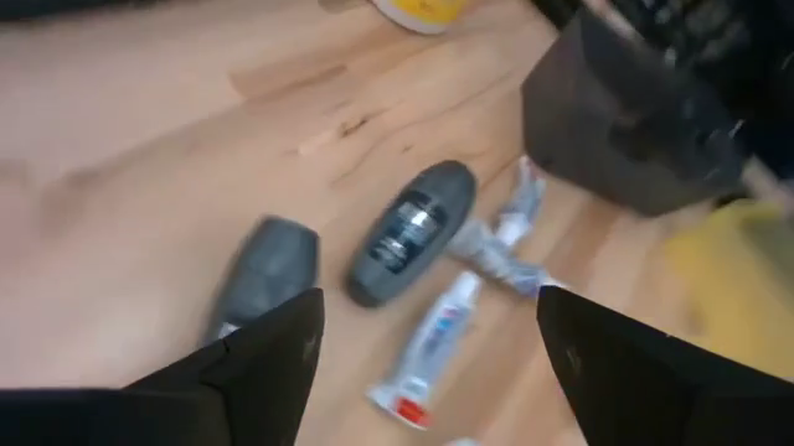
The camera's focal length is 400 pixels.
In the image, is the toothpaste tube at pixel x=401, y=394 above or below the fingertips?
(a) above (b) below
b

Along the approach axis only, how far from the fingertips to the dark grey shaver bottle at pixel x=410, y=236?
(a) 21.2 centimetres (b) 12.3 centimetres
b

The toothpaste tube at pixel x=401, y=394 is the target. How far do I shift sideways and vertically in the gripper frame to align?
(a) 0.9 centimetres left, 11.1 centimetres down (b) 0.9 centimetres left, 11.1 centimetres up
a

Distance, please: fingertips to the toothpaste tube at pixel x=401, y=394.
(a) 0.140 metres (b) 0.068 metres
a

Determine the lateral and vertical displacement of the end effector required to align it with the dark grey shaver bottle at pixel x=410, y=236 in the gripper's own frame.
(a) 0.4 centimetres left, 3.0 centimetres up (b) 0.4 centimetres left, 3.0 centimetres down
b

